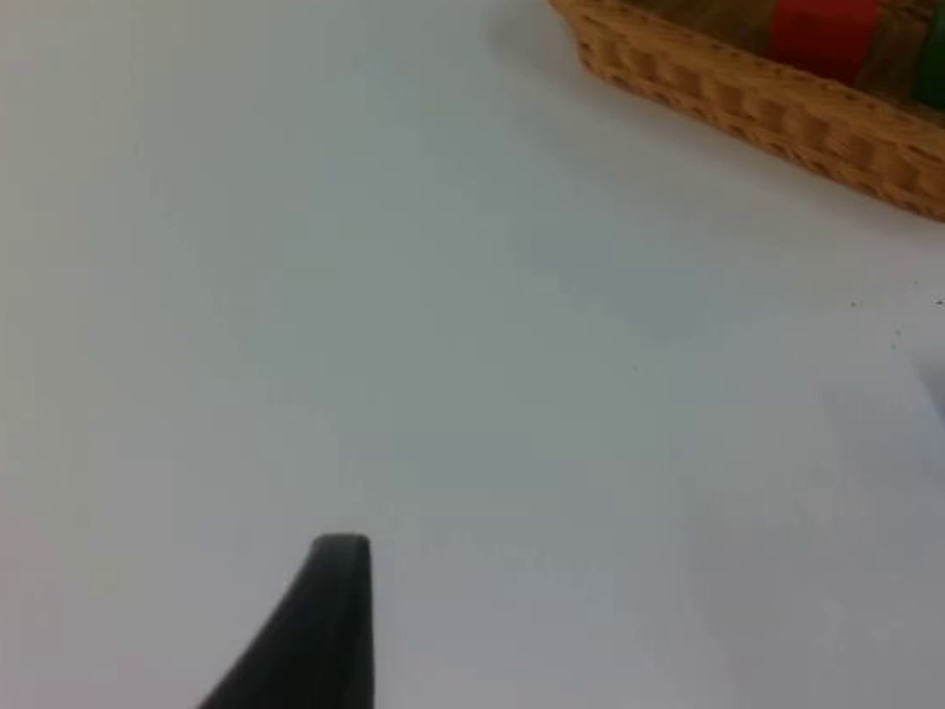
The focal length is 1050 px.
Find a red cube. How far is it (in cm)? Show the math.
Location: (828, 9)
Opposite edges: (776, 10), (872, 31)
Size in pixels = sqrt((872 - 776)^2 + (31 - 10)^2) = 98 px
True size ≈ 4.9 cm
Depth = focal length * true size / size in pixels = 1050 * 4.9 / 98 = 52.5 cm
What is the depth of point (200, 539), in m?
0.437
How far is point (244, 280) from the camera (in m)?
0.528
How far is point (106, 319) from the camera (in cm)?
51.4
